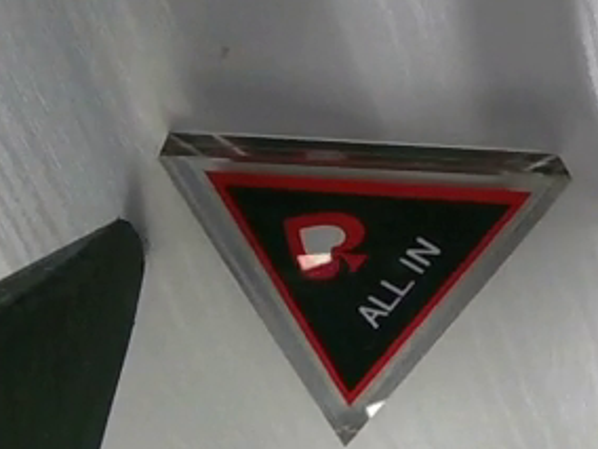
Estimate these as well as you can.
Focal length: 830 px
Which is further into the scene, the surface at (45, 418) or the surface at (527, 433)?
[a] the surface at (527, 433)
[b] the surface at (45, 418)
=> a
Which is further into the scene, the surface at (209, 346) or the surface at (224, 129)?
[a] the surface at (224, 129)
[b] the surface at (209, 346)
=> b
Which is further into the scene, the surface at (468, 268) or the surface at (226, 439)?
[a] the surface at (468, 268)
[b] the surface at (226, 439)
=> b
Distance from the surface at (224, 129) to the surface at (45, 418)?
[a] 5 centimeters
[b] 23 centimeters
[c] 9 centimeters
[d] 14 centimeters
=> a
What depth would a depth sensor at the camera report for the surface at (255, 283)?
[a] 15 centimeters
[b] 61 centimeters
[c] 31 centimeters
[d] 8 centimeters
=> a
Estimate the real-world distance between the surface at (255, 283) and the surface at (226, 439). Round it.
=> 4 centimeters
